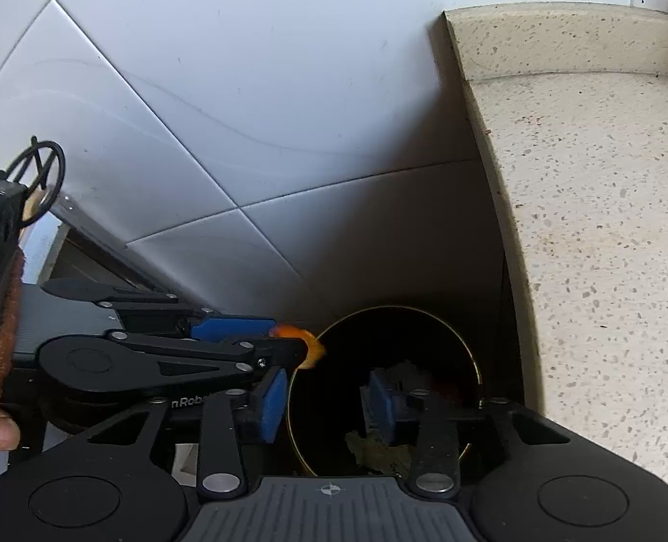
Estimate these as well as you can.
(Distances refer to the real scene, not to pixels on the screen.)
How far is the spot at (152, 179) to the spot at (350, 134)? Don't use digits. eighteen centimetres
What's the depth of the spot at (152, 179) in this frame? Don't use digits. twenty-eight centimetres
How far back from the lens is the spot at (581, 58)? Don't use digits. fourteen centimetres
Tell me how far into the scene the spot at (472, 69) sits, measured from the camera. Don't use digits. seventeen centimetres
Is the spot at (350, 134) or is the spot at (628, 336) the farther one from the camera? the spot at (350, 134)
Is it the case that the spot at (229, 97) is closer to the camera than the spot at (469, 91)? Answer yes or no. no
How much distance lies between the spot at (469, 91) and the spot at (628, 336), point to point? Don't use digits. fifteen centimetres
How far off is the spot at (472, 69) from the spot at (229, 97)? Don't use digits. fifteen centimetres
